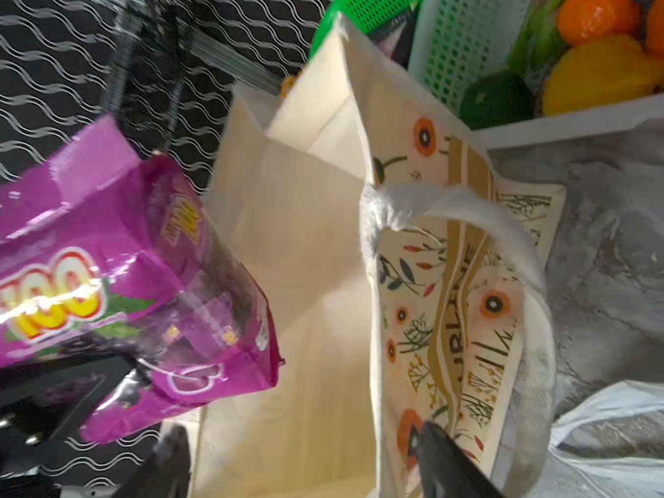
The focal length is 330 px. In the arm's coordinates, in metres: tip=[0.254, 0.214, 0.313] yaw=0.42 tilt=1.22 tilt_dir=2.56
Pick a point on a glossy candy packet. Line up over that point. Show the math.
Glossy candy packet: at (85, 260)
Where the gripper would land: (624, 427)
Offset right in the image ≈ -0.070 m
Offset up in the image ≈ 0.065 m
Image right, in the arm's axes = (cos(yaw), sin(yaw)) = (cos(0.42), sin(0.42)) = (0.913, 0.408)
Image up, in the arm's axes = (-sin(yaw), cos(yaw)) = (-0.408, 0.913)
Move = offset right × image right + offset up × image up = -0.070 × (0.913, 0.408) + 0.065 × (-0.408, 0.913) = (-0.090, 0.031) m
New position = tip + move = (0.254, 0.214) + (-0.090, 0.031) = (0.164, 0.245) m
Distance to move = √((-0.090)² + 0.031²) = 0.095 m
Lined up before the move (within 0.02 m)? 0.095 ≥ 0.02, so no
